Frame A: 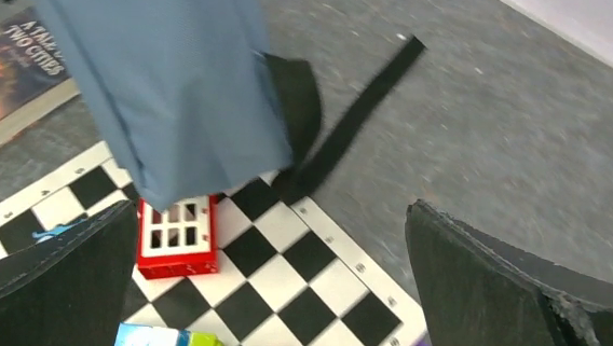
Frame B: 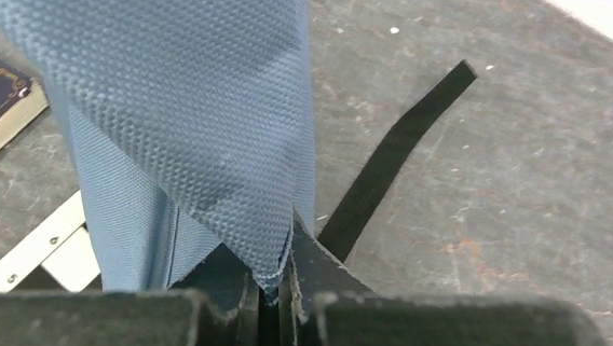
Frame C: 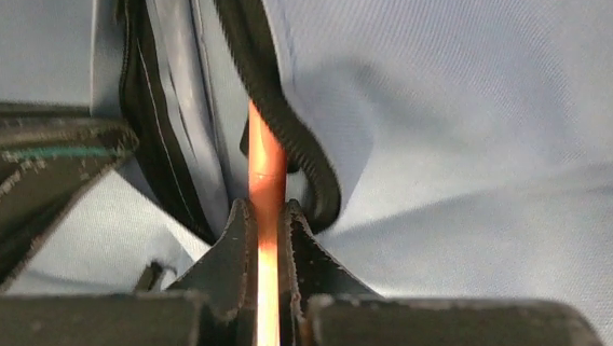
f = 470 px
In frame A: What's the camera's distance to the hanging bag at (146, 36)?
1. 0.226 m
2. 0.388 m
1
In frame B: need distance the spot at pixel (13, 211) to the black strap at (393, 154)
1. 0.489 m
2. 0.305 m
2
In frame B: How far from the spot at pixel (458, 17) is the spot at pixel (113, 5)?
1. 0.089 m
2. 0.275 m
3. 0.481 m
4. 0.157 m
3
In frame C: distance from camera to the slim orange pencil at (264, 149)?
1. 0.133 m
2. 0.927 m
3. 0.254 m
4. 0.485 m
1
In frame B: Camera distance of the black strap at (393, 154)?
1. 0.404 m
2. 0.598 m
1
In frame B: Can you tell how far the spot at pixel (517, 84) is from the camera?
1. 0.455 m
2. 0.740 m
1
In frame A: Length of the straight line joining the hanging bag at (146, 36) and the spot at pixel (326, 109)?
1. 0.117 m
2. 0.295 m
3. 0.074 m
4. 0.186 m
2
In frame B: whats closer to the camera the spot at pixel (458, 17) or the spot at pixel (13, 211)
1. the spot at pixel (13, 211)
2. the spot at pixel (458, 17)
1
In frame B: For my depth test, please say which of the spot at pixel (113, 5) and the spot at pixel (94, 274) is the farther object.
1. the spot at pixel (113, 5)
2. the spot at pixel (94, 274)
2
